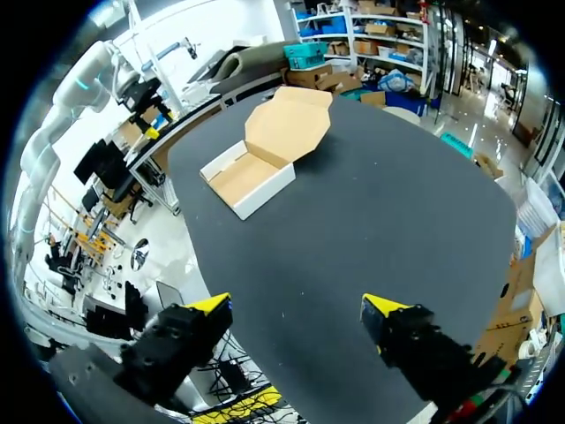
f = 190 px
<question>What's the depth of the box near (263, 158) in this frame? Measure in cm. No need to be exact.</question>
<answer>43</answer>
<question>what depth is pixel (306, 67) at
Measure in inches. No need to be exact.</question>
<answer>58</answer>
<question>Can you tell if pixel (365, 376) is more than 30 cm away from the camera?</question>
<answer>No</answer>
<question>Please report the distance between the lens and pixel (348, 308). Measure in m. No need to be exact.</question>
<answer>0.24</answer>
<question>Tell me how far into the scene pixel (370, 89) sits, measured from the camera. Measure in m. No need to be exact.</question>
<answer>1.66</answer>
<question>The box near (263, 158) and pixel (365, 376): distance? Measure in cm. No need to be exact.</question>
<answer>48</answer>
